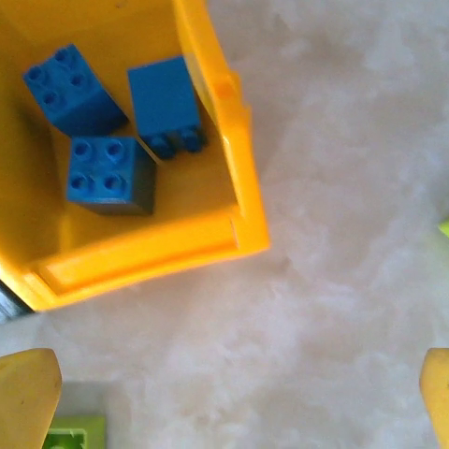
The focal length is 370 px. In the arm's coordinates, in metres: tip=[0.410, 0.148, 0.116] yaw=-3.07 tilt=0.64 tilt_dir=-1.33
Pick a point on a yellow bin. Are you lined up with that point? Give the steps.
Yellow bin: at (155, 253)
Going straight down, the gripper lands at: (263, 329)
Gap right in the image: about -0.048 m
Gap up in the image: about 0.036 m
Image right, in the arm's axes = (cos(yaw), sin(yaw)) = (cos(-3.07), sin(-3.07)) = (-0.997, -0.072)
Image up, in the arm's axes = (-sin(yaw), cos(yaw)) = (0.072, -0.997)
Move = gap right * image right + gap up * image up = -0.048 * (-0.997, -0.072) + 0.036 * (0.072, -0.997) = (0.050, -0.032) m
New position = tip + move = (0.410, 0.148) + (0.050, -0.032) = (0.460, 0.116) m
Length of the move = sqrt(0.050^2 + (-0.032)^2) = 0.059 m
Lined up (within 0.02 m)? 0.059 >= 0.02, so no
